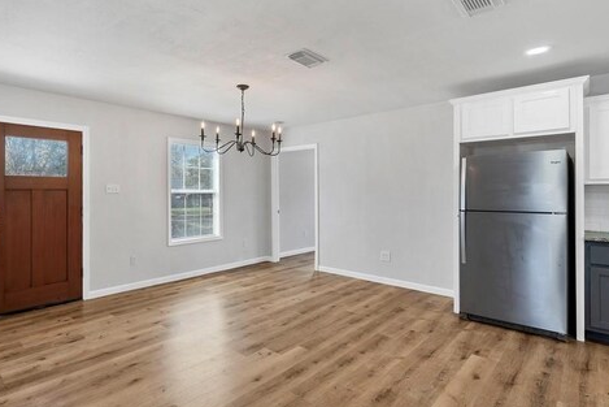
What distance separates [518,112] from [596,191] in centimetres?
113

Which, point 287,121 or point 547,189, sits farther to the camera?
point 287,121

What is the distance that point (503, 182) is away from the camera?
3628mm

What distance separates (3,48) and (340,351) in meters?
3.78

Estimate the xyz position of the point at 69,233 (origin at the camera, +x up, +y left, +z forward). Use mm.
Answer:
(-371, 2937, 4126)

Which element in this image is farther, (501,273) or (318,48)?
(501,273)

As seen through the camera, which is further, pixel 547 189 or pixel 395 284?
pixel 395 284

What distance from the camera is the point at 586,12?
8.12 feet

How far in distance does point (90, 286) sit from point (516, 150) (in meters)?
5.38

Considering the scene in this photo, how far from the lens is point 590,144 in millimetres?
3587

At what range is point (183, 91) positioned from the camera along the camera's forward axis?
398 centimetres

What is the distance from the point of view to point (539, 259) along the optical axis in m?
3.49

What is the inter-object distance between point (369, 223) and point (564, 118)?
8.77ft

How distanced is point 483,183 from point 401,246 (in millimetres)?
1678

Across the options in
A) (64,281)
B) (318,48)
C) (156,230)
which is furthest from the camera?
(156,230)

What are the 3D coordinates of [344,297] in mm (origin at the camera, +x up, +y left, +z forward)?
(-1195, -491, 4616)

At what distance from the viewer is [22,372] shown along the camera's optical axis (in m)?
2.51

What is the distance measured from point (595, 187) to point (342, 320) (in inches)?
114

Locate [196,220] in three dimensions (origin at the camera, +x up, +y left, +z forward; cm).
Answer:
(-28, 181, 569)

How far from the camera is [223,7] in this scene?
7.19ft

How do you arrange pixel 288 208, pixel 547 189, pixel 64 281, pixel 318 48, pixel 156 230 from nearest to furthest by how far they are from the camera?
pixel 318 48 < pixel 547 189 < pixel 64 281 < pixel 156 230 < pixel 288 208

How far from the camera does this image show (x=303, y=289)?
194 inches

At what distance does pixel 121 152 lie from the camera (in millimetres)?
4590
